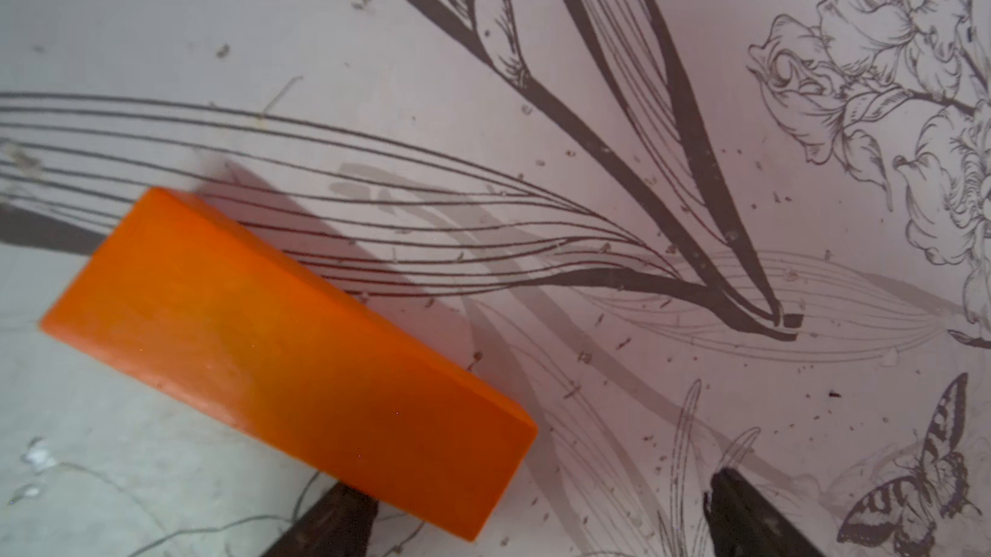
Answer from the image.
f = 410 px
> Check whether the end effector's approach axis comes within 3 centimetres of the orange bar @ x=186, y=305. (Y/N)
N
